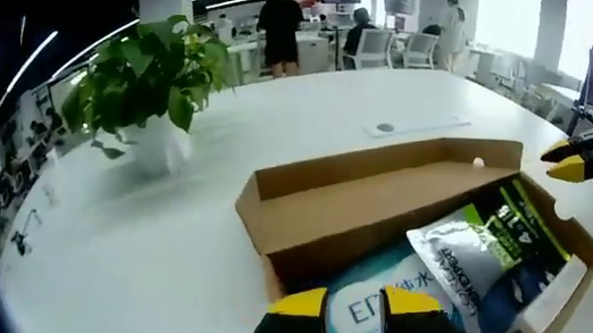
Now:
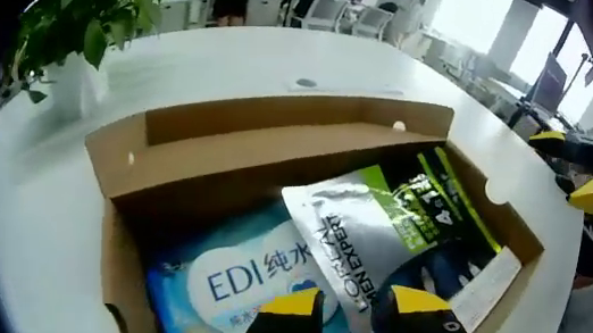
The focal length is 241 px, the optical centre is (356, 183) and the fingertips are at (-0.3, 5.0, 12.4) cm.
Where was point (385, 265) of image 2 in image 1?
[486, 280]
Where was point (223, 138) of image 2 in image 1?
[331, 189]
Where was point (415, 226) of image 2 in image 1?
[504, 248]
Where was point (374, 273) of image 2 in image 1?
[478, 287]
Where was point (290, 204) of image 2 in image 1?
[414, 243]
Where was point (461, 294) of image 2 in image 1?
[541, 297]
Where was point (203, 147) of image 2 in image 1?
[322, 200]
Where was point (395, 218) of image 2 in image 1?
[490, 244]
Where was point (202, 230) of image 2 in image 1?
[340, 269]
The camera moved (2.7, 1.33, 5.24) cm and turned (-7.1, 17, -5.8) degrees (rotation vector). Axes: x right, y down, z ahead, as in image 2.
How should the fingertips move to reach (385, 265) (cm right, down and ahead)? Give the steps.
In image 1: (486, 280)
Lens distortion: too large to triangulate
Depth by eye ~ 14.7 cm
Right of the camera ~ 1.8 cm
Down from the camera ~ 5.2 cm
Offset = (right, down, depth) - fingertips = (1.8, 5.2, 14.7) - (-0.3, 5.0, 12.4) = (2.1, 0.2, 2.3) cm
Is that point where the fingertips would close? no
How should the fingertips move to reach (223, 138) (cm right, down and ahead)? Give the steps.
In image 1: (331, 189)
Lens distortion: too large to triangulate
Depth by eye ~ 22.4 cm
Right of the camera ~ -14.1 cm
Down from the camera ~ -4.8 cm
Offset = (right, down, depth) - fingertips = (-14.1, -4.8, 22.4) - (-0.3, 5.0, 12.4) = (-13.8, -9.8, 10.0) cm
Is that point where the fingertips would close? no
